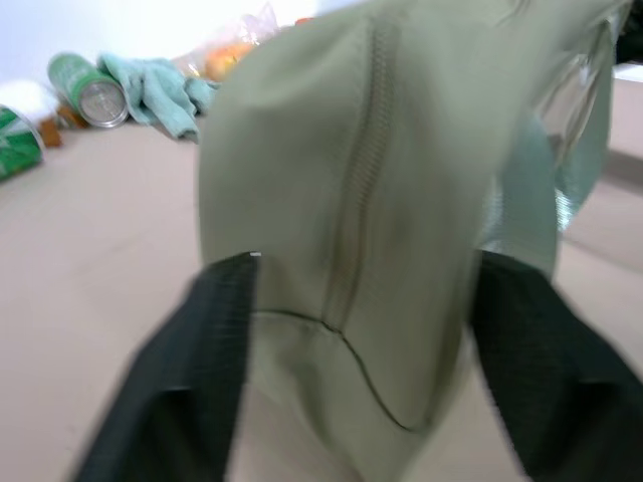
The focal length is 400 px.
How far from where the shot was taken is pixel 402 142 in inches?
3.38

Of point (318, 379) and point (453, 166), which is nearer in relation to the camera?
point (453, 166)

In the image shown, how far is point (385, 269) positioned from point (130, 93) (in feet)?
1.489

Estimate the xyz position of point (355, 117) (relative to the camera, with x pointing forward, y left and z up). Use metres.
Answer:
(0.089, -0.007, 0.028)

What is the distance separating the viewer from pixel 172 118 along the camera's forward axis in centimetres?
42.5

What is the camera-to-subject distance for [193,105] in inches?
17.66

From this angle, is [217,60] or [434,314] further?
[217,60]

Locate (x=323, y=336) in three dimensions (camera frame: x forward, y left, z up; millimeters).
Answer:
(119, 0, -29)

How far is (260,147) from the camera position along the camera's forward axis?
0.336ft

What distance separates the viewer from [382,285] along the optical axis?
0.330 feet

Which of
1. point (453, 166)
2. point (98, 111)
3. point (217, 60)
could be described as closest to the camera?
point (453, 166)

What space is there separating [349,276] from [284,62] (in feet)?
0.188

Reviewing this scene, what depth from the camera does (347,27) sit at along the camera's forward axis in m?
0.088

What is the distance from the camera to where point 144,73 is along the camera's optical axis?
1.506 feet

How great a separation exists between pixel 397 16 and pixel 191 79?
0.430m

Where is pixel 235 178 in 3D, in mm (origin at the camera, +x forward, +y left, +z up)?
(109, 24, 17)

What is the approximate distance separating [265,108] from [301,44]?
0.059ft

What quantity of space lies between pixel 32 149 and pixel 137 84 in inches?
5.37

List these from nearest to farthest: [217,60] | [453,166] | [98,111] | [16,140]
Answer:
[453,166]
[16,140]
[98,111]
[217,60]

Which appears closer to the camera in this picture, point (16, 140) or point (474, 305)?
point (474, 305)

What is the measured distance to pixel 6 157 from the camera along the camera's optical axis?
35.4 centimetres

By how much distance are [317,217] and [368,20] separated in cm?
4.7

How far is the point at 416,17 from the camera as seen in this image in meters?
0.083
